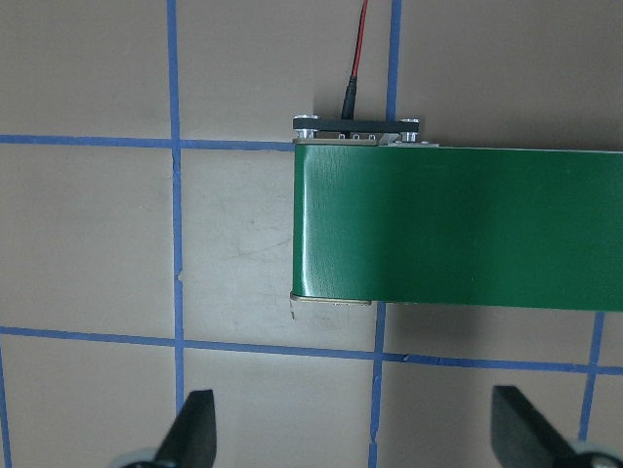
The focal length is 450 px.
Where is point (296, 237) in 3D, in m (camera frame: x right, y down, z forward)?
(-0.015, 0.004, 0.445)

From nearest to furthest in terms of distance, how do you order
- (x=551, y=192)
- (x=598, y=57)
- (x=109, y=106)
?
1. (x=551, y=192)
2. (x=598, y=57)
3. (x=109, y=106)

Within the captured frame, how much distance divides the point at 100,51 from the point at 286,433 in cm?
49.6

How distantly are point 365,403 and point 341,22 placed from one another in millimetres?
430

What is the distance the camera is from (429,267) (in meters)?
0.433

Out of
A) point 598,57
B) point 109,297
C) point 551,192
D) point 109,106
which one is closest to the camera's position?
point 551,192

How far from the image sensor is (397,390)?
0.534 meters

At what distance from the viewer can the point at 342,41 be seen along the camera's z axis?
47.8 centimetres

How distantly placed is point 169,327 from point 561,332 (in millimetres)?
454

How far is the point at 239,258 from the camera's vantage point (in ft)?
1.729

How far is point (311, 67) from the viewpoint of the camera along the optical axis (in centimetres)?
48.5

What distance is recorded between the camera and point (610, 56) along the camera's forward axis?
0.455m

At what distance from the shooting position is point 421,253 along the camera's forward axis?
0.432 metres

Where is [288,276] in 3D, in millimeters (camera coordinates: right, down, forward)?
(-27, 49, 525)

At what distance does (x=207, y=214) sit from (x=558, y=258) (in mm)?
367

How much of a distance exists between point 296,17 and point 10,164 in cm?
37.4

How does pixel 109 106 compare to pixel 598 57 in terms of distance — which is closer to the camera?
pixel 598 57

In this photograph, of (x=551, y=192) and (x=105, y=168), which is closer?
(x=551, y=192)

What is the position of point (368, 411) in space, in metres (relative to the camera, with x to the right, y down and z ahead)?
(0.068, 0.213, 0.542)

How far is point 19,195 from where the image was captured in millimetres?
540

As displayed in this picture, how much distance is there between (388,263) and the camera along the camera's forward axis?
436mm

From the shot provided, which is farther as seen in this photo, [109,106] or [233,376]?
[233,376]

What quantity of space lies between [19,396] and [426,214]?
0.561m
